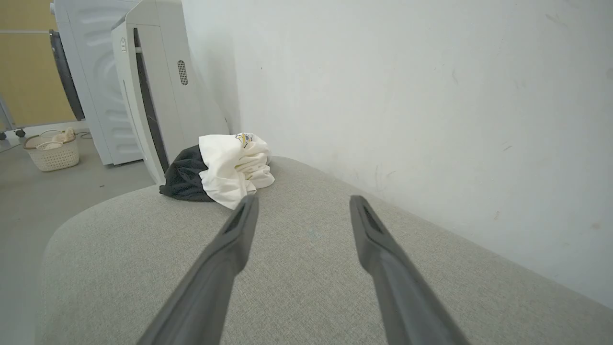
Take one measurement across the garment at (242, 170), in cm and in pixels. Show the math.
Real size: about 12.5 cm
Endpoints: (199, 173), (269, 169)
Size in pixels = sqrt((269 - 199)^2 + (173 - 169)^2) = 70 px
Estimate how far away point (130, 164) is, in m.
1.553
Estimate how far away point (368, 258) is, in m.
0.086
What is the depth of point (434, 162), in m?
0.502
